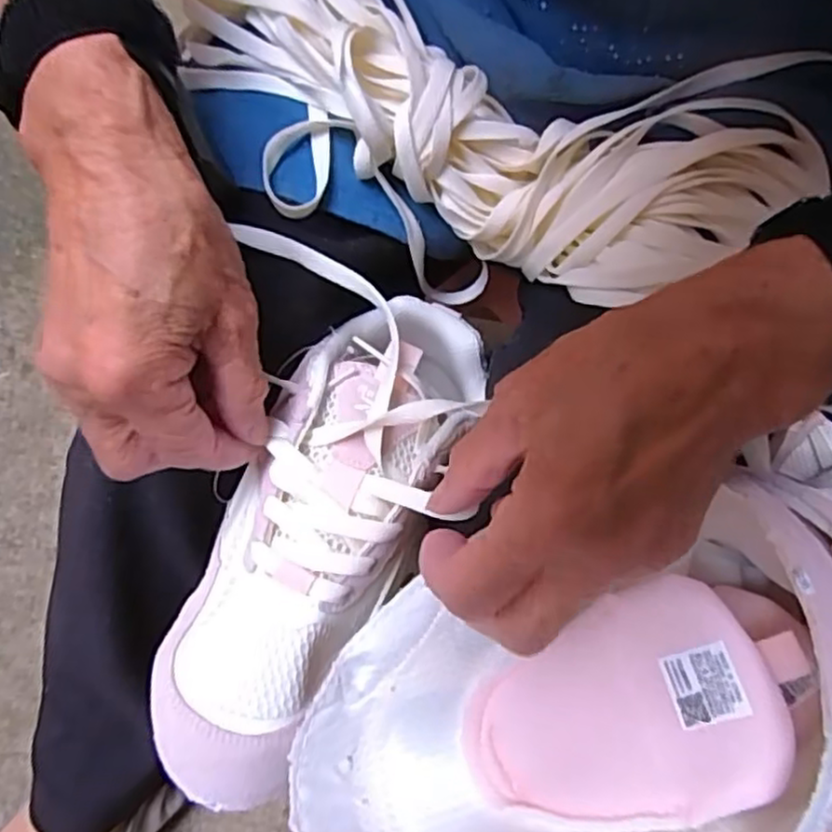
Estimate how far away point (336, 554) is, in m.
0.25
